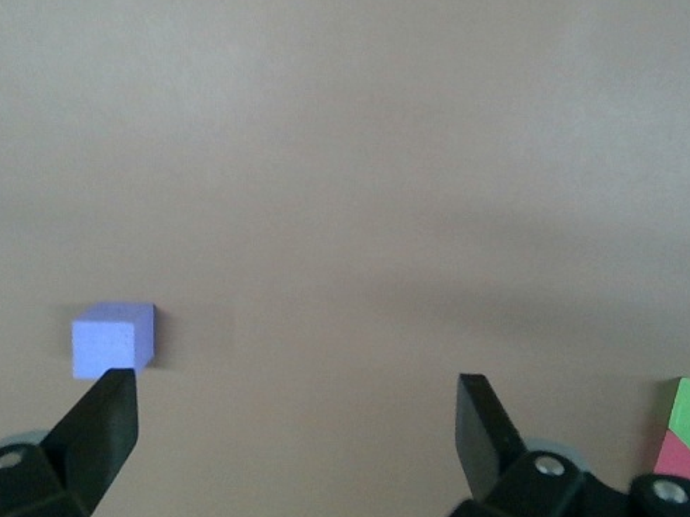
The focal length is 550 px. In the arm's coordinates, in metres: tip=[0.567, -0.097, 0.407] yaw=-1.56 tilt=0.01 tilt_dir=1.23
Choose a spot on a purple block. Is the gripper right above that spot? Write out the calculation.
Purple block: pixel (113, 342)
Going straight down, the gripper lands at: (327, 221)
Offset right in the picture ≈ -0.212 m
Offset up in the picture ≈ -0.109 m
Picture right, in the arm's axes = (cos(yaw), sin(yaw)) = (cos(-1.56), sin(-1.56)) = (0.011, -1.000)
Picture up, in the arm's axes = (-sin(yaw), cos(yaw)) = (1.000, 0.011)
Move = offset right × picture right + offset up × picture up = -0.212 × (0.011, -1.000) + (-0.109) × (1.000, 0.011) = (-0.111, 0.211) m
Goal = tip + move = (0.567, -0.097) + (-0.111, 0.211) = (0.456, 0.114) m
Length of the move = √((-0.111)² + 0.211²) = 0.238 m
Lined up (within 0.02 m)? 0.238 ≥ 0.02, so no
